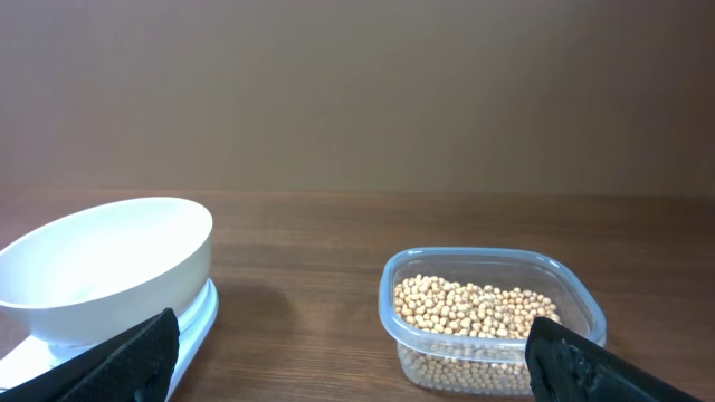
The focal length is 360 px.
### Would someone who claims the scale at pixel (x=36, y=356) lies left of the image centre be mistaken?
no

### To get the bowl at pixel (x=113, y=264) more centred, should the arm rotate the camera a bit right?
no

